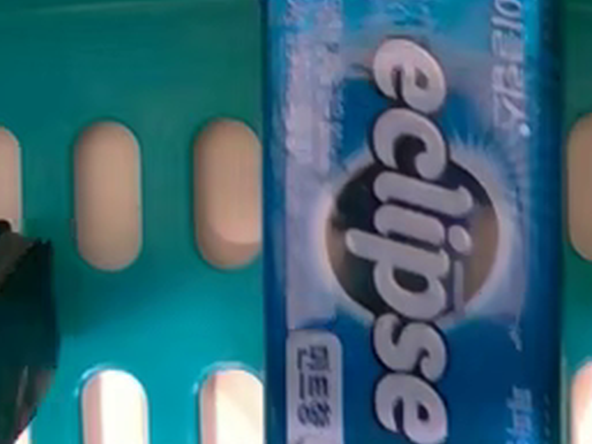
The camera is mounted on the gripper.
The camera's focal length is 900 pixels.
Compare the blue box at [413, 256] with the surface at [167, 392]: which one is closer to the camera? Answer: The nearer one is the blue box at [413, 256].
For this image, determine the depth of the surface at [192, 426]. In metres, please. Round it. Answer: The surface at [192, 426] sits about 0.14 m away.
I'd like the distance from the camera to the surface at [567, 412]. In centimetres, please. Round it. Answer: The depth is 14 cm.
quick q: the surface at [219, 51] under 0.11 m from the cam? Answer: No.
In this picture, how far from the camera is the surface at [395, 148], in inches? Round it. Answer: The surface at [395, 148] sits about 4 in away.
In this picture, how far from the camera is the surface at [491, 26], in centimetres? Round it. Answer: Approximately 11 cm.
